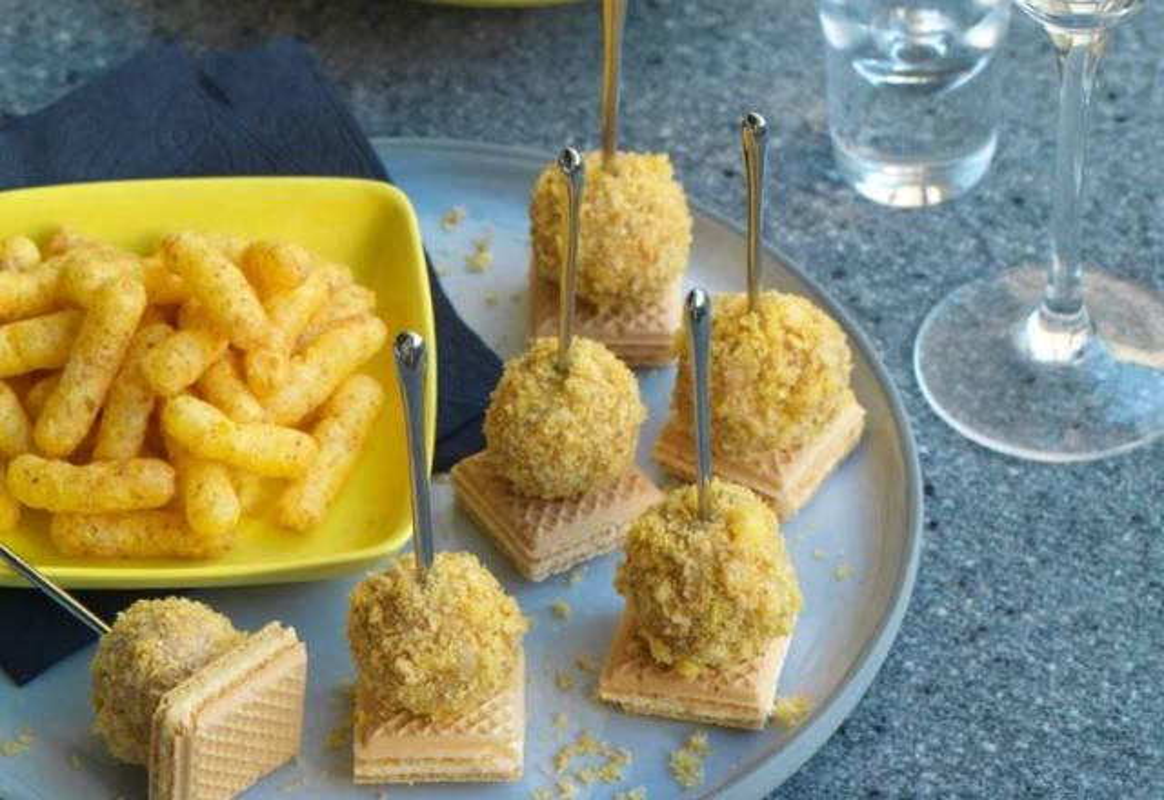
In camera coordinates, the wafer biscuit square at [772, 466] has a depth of 764 mm.
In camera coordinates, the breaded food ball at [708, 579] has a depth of 698 mm.
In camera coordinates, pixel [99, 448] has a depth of 752 mm.
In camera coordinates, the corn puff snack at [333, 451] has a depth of 759 mm.
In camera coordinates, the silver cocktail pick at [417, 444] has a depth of 678 mm.
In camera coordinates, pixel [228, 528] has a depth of 732 mm.
